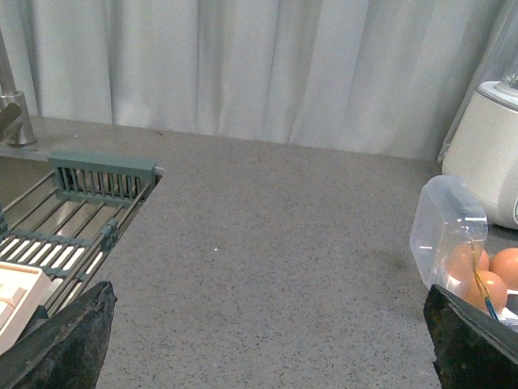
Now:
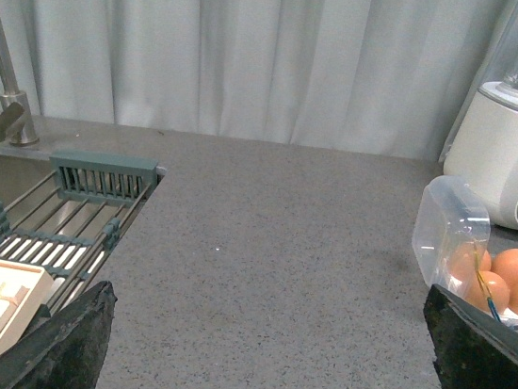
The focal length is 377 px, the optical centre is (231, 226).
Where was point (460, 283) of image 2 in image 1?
[458, 282]
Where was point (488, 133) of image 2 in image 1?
[486, 132]
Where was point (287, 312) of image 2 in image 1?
[286, 312]
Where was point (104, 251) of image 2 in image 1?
[102, 252]
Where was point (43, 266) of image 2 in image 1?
[41, 267]
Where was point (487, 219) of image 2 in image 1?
[484, 219]
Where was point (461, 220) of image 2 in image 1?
[459, 220]
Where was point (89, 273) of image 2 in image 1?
[87, 274]
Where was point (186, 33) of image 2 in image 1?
[184, 33]
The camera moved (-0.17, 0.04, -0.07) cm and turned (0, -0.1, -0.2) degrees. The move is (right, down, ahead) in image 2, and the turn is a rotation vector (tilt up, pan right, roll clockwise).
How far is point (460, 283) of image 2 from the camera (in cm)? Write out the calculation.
In image 1: (458, 282)
Lens distortion: small
Corrected for the turn = (458, 282) rotated by (0, 0.1, 0.2) degrees = (459, 283)
Parallax in x = 459 − 460 = -1 px, too small to triangulate
Depth ≈ 33.9 cm
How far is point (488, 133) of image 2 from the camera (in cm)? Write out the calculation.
In image 1: (486, 132)
Lens distortion: small
Corrected for the turn = (486, 132) rotated by (0, 0.1, 0.2) degrees = (487, 133)
Parallax in x = 487 − 488 = -1 px, too small to triangulate
Depth ≈ 51.0 cm
